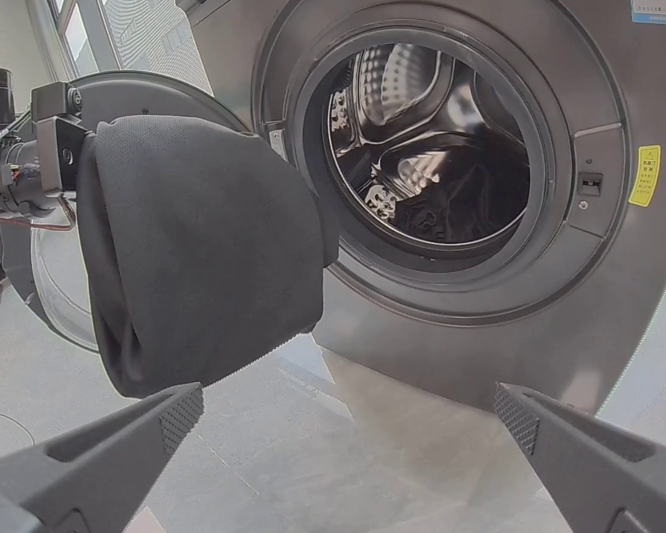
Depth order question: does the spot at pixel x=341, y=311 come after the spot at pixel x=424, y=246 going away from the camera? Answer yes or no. yes
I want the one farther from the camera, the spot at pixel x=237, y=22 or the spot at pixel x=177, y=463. The spot at pixel x=177, y=463 is the farther one.
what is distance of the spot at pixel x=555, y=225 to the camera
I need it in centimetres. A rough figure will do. Around 26 centimeters.
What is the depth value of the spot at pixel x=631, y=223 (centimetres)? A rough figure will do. I'd estimate 21 centimeters.
